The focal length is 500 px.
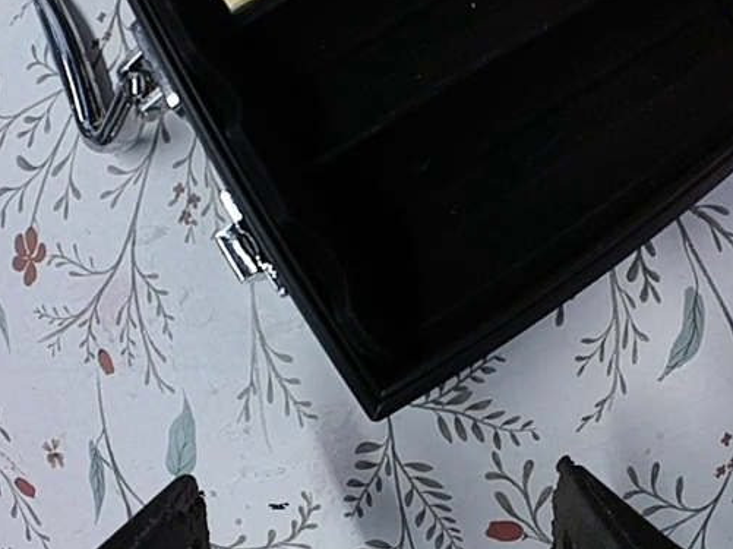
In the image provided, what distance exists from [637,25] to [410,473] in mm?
141

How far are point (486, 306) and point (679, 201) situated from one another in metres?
0.049

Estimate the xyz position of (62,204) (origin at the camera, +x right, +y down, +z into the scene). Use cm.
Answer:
(-10.1, -2.2, 14.3)

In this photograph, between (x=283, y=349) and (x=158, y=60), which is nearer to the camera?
(x=158, y=60)

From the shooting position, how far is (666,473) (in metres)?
0.123

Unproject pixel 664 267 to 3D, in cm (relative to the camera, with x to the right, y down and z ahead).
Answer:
(8.4, -0.1, 12.4)

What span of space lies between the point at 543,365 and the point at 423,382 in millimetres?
47

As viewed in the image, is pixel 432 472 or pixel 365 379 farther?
pixel 432 472

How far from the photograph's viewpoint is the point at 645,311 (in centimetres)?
12.5

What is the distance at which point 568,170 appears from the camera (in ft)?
0.389

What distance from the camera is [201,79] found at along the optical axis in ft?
0.335

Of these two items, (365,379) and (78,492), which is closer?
(365,379)

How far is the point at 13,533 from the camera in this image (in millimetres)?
147

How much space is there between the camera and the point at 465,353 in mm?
97

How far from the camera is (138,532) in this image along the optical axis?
2.79 inches

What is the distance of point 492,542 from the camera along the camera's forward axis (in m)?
0.129

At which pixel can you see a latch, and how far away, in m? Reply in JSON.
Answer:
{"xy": [243, 251], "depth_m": 0.105}

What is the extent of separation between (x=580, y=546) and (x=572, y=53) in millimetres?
117
